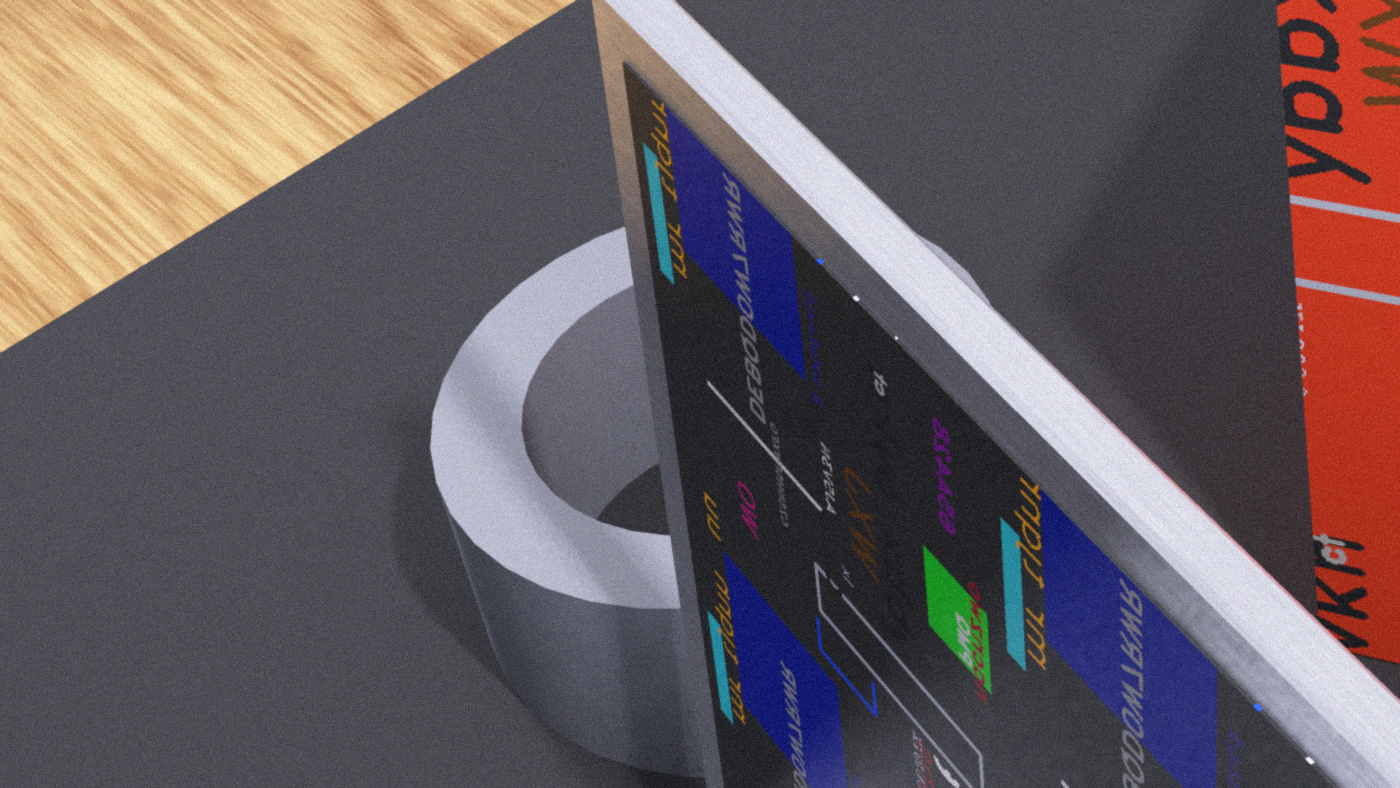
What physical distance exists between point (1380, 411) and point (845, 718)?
127mm

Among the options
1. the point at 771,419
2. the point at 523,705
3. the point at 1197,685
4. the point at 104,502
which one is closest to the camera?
the point at 1197,685

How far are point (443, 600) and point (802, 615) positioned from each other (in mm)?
186

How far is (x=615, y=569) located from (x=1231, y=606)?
244mm

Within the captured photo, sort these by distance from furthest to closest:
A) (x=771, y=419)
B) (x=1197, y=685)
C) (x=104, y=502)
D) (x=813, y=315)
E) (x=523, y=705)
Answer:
(x=104, y=502), (x=523, y=705), (x=771, y=419), (x=813, y=315), (x=1197, y=685)

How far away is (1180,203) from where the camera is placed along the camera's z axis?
2.260 ft

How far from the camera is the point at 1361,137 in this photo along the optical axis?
0.499 m

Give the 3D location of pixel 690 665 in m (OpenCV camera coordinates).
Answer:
(-0.002, 0.046, 0.535)

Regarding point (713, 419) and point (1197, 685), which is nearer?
point (1197, 685)

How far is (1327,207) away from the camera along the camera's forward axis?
513mm

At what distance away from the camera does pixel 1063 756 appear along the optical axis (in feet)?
1.299

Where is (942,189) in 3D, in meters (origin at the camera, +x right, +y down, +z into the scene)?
(0.055, -0.046, 0.707)

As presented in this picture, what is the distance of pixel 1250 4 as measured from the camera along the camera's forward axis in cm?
73.5

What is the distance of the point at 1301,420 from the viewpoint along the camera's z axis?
634 millimetres

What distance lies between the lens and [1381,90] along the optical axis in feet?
1.609

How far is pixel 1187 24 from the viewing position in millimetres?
734

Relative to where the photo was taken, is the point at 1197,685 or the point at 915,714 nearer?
the point at 1197,685

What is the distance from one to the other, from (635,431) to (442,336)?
7.1 centimetres

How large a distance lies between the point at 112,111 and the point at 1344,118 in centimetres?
170.3

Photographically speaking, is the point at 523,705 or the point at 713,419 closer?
the point at 713,419

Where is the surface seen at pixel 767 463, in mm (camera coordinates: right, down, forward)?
(10, 10, 456)

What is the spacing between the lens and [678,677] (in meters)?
0.575

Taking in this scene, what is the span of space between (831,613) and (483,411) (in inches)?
6.58
